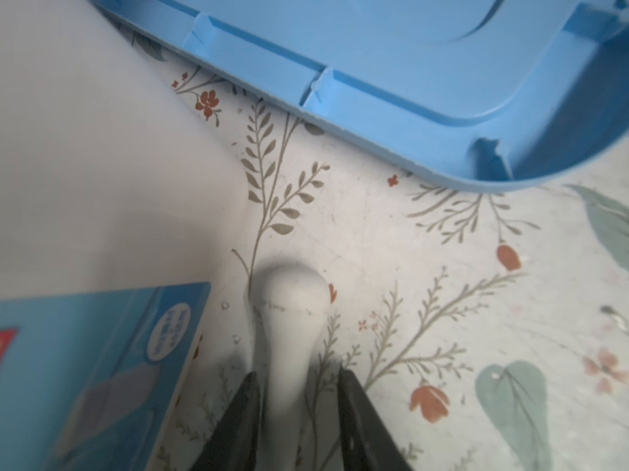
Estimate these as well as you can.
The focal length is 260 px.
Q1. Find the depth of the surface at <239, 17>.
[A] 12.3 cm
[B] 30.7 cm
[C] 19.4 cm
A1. A

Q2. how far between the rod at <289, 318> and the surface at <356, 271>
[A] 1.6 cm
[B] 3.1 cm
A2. B

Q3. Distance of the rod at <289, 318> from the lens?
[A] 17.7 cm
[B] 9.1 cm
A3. B

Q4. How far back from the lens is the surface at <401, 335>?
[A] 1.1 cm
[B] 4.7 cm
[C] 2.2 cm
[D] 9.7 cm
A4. D

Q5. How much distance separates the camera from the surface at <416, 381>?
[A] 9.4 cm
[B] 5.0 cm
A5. A

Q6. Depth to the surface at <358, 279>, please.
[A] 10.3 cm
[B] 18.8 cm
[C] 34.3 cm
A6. A

